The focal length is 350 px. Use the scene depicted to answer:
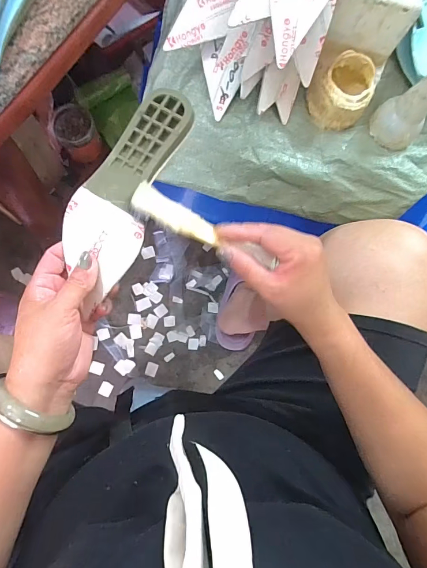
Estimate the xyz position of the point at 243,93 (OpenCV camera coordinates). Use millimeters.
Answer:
(40, -259, 474)

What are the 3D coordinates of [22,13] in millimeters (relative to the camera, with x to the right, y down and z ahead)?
(-217, -308, 399)

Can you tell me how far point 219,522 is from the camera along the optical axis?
18.3cm

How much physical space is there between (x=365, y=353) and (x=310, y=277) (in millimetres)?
95

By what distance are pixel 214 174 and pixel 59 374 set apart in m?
0.354

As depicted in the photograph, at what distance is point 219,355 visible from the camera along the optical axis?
848 mm

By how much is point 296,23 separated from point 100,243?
323mm

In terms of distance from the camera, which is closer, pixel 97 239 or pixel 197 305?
pixel 97 239

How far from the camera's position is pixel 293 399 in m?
0.420

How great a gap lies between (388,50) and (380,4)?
64 millimetres

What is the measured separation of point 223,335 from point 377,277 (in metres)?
0.459

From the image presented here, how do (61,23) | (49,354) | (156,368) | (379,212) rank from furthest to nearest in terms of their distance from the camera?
(156,368) > (379,212) > (61,23) > (49,354)

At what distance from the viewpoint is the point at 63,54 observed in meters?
0.430

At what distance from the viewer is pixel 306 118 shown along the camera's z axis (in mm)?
509

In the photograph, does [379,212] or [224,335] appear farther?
[224,335]

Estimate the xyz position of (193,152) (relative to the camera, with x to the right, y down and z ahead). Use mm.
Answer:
(-30, -192, 510)

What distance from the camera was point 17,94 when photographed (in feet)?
1.326

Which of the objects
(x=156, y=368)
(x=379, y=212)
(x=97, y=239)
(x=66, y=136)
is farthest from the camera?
(x=156, y=368)

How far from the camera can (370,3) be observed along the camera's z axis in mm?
419

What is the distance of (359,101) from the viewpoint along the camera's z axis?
1.565ft

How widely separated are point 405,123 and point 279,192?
18.7 cm

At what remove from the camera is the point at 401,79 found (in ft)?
1.699

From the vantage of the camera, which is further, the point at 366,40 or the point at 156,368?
the point at 156,368
